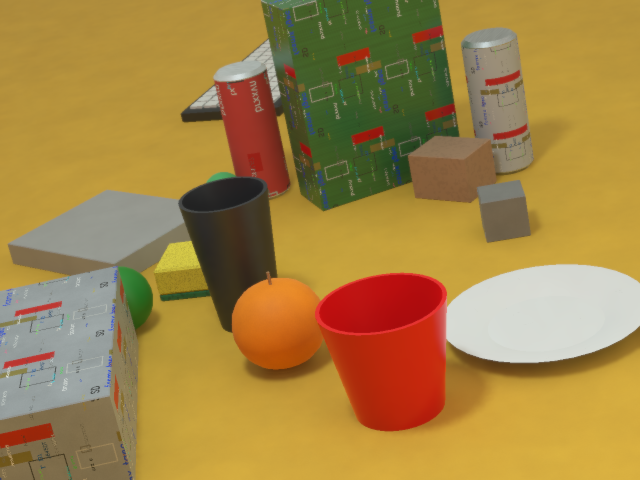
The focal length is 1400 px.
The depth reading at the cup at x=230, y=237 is 1.1 m.
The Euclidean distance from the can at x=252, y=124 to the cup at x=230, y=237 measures 0.3 m.
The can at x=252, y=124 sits 1.4 m from the camera.
